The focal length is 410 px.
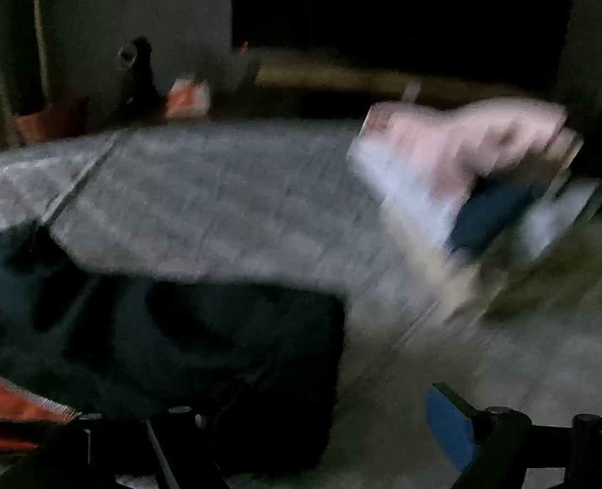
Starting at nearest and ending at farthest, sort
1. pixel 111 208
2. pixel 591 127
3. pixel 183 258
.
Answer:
pixel 183 258
pixel 111 208
pixel 591 127

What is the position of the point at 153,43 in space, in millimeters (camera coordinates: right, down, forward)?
(-515, -699, 1232)

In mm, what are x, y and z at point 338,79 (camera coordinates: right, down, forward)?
(85, -419, 980)

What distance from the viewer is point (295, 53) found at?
3.709ft

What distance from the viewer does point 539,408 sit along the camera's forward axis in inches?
8.20

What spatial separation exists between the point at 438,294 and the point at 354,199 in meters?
0.157

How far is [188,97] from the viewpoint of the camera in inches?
43.78

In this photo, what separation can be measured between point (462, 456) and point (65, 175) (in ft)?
1.837

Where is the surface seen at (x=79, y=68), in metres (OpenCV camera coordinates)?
(-0.799, -0.651, 1.223)

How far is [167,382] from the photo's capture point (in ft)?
0.736

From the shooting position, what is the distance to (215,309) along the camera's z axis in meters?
0.274

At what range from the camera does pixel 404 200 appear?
0.312m

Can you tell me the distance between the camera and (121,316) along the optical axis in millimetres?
268

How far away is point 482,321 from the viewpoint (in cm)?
27.5

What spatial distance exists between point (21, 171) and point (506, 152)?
2.061 ft

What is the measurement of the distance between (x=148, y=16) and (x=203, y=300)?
4.255 feet

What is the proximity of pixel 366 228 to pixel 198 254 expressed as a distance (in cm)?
15.3

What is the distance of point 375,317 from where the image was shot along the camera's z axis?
27.8 cm

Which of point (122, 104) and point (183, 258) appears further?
point (122, 104)

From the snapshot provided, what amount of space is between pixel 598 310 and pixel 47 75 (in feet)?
4.403

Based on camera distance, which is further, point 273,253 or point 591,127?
point 591,127

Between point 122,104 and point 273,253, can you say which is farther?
point 122,104

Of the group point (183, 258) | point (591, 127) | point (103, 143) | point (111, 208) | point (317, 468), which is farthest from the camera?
point (591, 127)
